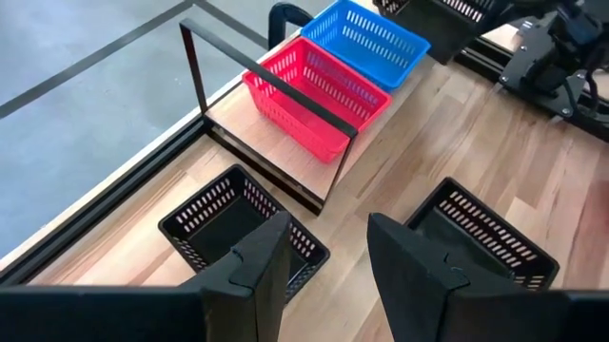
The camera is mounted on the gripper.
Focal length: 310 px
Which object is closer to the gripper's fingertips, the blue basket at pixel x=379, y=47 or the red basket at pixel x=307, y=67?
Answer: red basket
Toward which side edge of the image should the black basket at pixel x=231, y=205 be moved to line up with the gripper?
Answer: right
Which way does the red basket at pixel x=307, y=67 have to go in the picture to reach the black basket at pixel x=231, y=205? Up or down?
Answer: down
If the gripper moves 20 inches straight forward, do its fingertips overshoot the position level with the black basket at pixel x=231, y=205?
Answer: Yes
